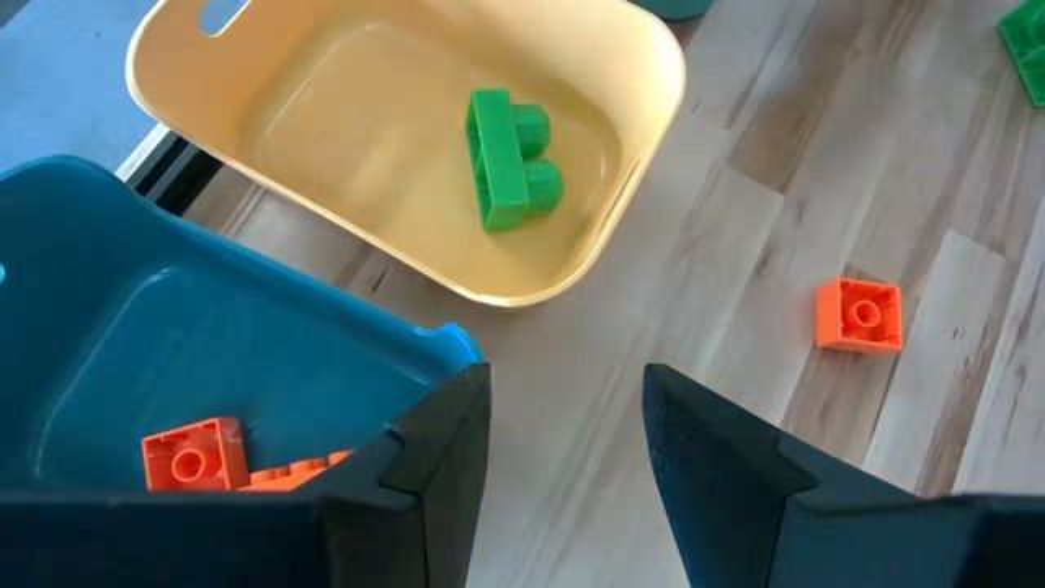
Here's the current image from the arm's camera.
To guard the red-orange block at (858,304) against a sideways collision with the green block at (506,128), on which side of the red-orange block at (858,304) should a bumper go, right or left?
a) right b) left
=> b) left
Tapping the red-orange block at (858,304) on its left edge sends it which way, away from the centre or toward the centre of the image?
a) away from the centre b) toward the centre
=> a) away from the centre
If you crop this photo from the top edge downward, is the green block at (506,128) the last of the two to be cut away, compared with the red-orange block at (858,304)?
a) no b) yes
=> a) no
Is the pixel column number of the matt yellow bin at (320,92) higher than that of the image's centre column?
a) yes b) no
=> b) no
